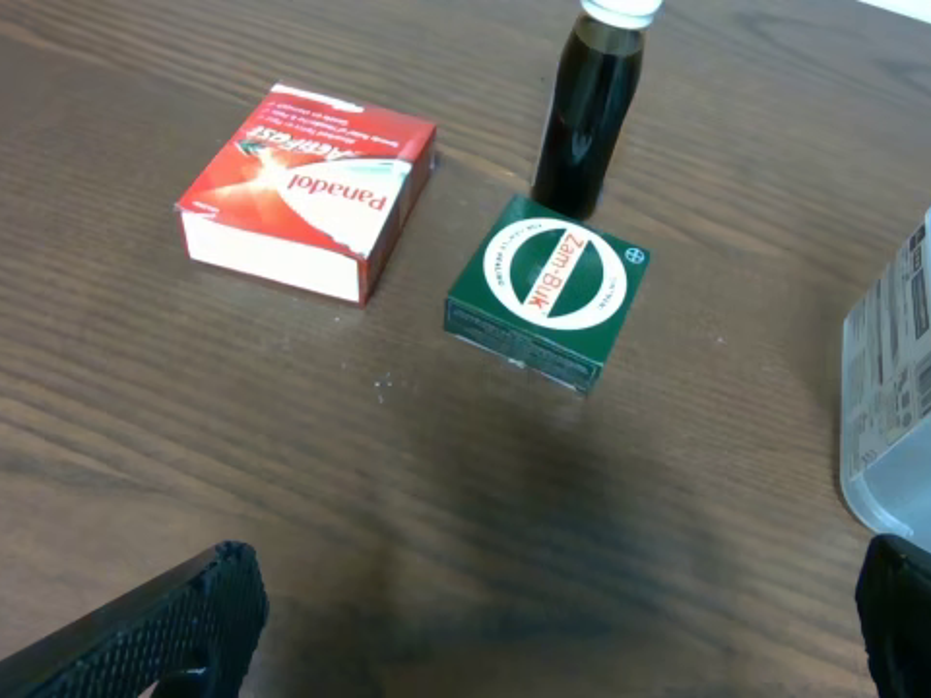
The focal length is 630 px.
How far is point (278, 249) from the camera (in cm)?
22.9
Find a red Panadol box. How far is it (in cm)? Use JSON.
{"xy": [297, 202], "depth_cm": 23.4}
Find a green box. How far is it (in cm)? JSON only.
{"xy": [544, 291], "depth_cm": 23.6}
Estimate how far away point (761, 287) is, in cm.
29.5
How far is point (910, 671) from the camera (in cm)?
8.3
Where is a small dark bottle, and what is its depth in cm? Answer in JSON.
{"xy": [600, 66], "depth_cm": 23.6}
